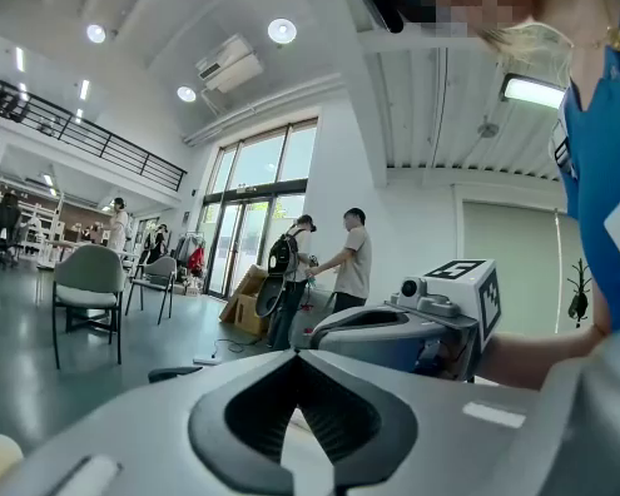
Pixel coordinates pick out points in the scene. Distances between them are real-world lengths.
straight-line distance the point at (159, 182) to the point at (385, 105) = 20.3 feet
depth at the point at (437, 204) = 7.8 feet
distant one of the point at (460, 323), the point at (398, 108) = the point at (398, 108)
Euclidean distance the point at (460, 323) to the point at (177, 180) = 23.4 feet
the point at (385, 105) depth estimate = 5.4 feet
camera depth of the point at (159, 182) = 15.3 feet
